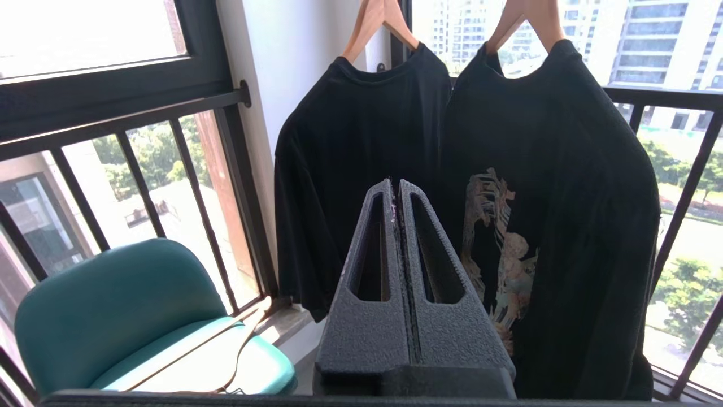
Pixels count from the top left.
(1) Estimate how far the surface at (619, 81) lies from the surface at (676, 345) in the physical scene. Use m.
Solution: 0.759
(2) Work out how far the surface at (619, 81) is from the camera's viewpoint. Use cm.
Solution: 98.4
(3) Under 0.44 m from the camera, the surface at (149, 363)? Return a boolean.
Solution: False
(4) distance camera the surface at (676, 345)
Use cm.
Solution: 102.0
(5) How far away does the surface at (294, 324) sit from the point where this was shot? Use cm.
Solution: 155.4
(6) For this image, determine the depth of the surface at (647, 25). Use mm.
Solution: 889
